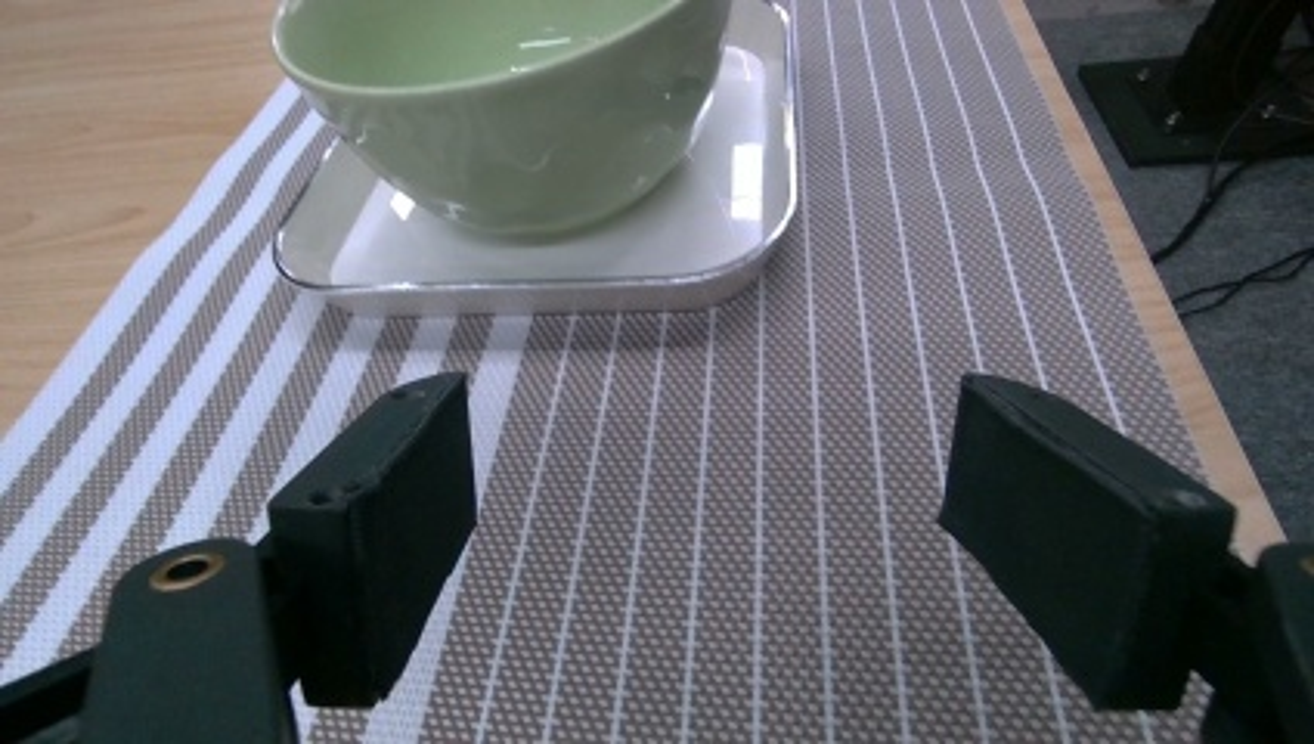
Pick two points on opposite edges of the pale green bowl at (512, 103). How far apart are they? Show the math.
Real size: about 9.3 cm
Opposite edges: (326, 117), (695, 117)
Size in the image = 695 - 326 = 369 px
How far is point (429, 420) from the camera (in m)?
0.082
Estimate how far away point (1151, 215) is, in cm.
106.6
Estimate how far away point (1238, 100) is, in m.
1.140
